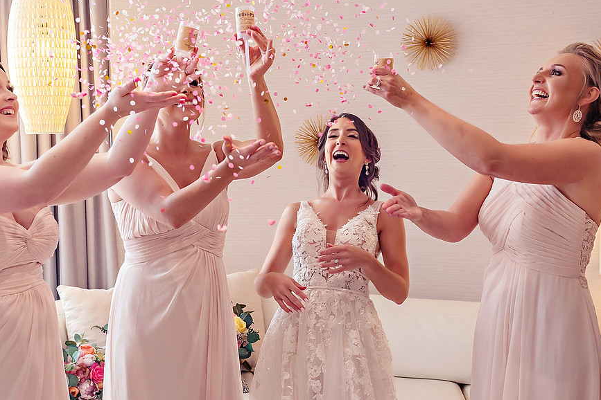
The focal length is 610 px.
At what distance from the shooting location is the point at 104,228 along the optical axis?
379 centimetres

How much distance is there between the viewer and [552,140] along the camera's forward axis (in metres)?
1.86

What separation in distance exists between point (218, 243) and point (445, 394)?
1609mm

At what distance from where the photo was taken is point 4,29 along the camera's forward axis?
11.7 feet

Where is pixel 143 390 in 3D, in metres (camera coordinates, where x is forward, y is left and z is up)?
(1.79, 0.46, -0.56)

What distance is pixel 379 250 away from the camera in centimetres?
233

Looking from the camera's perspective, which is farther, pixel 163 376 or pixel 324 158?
pixel 324 158

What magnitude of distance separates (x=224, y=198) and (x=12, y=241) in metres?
0.63

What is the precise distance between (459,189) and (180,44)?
222cm

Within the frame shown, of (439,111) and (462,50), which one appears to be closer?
(439,111)

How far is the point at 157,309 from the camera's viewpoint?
1816mm

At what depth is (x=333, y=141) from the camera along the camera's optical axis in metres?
2.40

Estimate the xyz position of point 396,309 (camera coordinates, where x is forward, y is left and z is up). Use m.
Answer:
(3.27, -0.50, -0.58)

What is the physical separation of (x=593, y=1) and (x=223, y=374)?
269 centimetres

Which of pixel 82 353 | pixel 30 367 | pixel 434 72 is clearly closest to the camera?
pixel 30 367

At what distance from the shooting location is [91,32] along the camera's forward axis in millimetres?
3610

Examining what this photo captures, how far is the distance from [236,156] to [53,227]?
1.89ft

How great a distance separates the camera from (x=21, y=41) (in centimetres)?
256

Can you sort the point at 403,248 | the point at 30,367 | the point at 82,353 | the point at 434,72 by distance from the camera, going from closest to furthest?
the point at 30,367, the point at 403,248, the point at 82,353, the point at 434,72

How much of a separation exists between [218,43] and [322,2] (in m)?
0.64

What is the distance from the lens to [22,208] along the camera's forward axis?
148 cm

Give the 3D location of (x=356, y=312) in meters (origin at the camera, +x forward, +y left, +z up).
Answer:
(2.19, -0.20, -0.40)
